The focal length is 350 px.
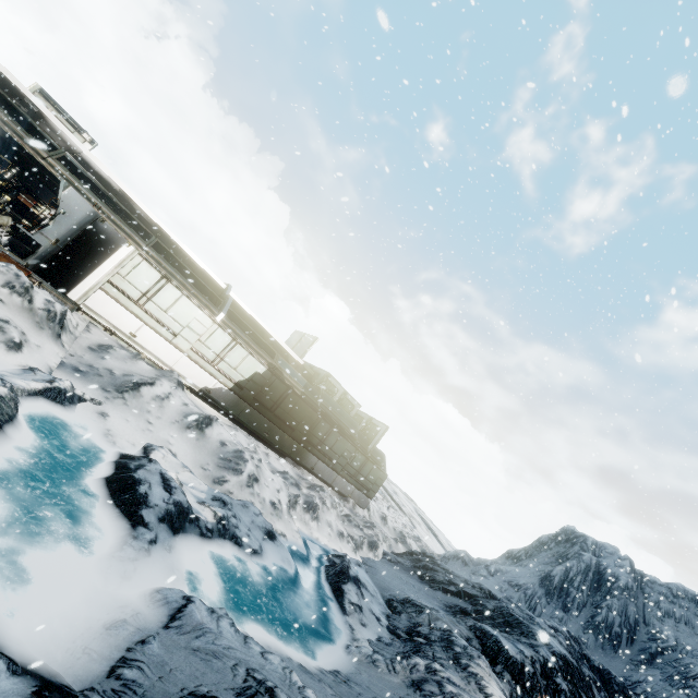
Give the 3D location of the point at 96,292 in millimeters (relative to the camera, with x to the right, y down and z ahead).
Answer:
(-8698, -1935, 12023)

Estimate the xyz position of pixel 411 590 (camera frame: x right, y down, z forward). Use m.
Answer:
(2.50, 9.64, 13.92)

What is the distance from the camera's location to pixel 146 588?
448 cm

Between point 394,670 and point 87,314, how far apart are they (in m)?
13.4

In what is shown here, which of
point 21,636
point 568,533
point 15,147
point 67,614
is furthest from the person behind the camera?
point 568,533

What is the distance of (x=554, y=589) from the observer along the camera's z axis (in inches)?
1027

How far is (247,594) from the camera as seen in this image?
6.41 m

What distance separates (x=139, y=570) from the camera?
4.60 metres

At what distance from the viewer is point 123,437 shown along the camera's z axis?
310 inches

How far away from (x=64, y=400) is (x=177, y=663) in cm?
596

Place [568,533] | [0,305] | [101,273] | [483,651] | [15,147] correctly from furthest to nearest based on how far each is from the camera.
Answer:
1. [568,533]
2. [15,147]
3. [101,273]
4. [483,651]
5. [0,305]

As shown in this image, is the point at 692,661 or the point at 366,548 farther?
the point at 692,661

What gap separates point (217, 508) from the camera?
741 centimetres

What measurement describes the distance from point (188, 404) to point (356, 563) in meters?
8.78

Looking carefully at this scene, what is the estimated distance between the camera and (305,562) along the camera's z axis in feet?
33.1

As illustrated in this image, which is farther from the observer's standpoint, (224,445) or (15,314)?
(224,445)

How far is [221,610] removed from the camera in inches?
188

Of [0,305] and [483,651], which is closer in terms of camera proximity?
[0,305]

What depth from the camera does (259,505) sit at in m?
10.1

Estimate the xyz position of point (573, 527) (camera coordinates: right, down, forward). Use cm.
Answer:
(2111, 1680, 3288)

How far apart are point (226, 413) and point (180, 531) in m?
9.74

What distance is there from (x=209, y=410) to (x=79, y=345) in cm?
540

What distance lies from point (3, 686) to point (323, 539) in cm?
1165
